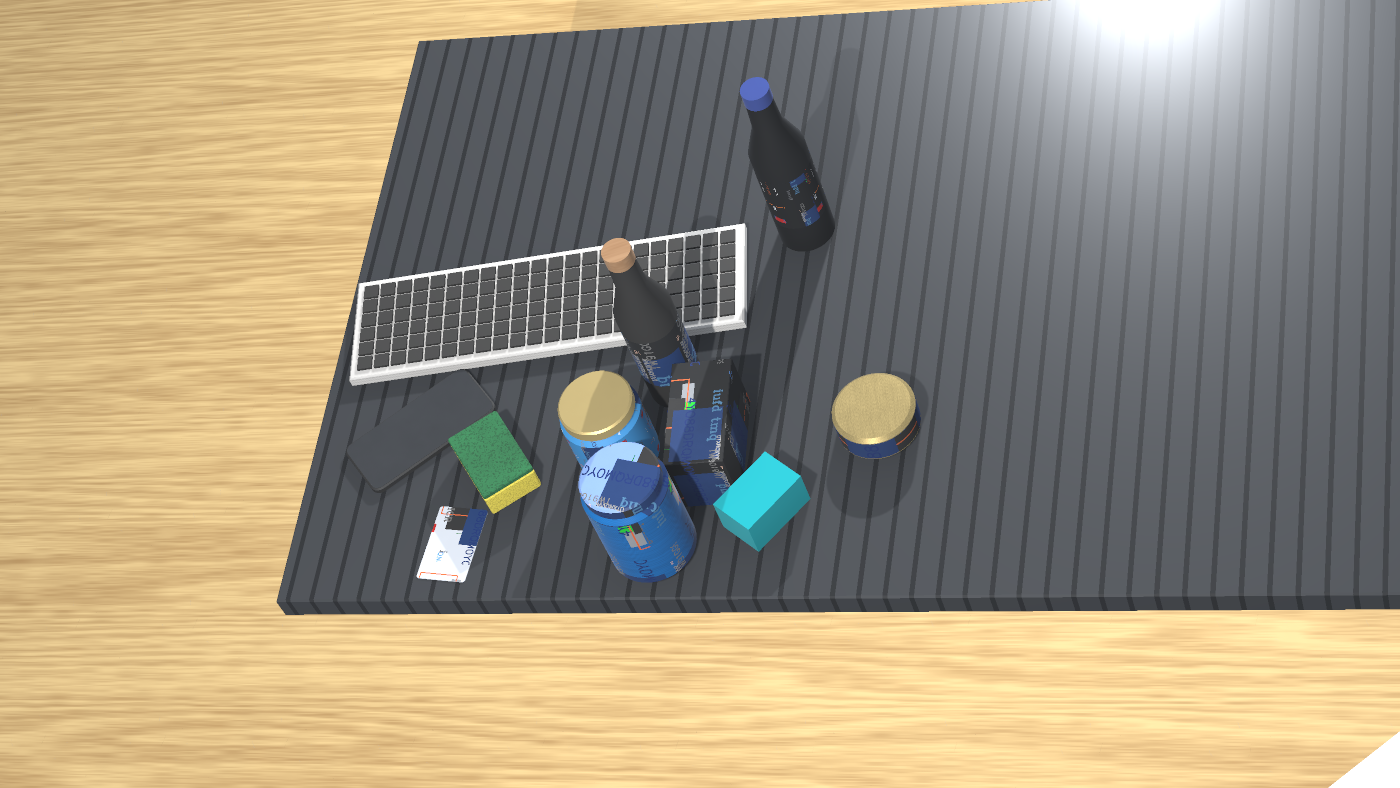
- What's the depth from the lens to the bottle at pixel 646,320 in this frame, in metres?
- Approximately 2.96 m.
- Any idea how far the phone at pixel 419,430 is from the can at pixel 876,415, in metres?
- Approximately 0.50 m.
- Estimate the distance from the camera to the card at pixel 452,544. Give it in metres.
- Approximately 3.05 m.
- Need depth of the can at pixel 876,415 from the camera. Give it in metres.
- Approximately 2.96 m.
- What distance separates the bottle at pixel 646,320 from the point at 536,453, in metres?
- Approximately 0.22 m.
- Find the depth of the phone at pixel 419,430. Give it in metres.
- Approximately 3.13 m.
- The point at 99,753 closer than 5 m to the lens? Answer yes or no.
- Yes.
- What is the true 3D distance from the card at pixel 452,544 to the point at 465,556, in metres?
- Approximately 0.02 m.
